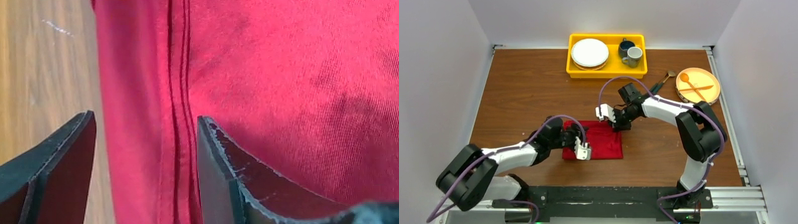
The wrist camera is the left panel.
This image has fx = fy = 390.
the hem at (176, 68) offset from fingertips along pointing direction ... 49 millimetres
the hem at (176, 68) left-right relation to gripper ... right
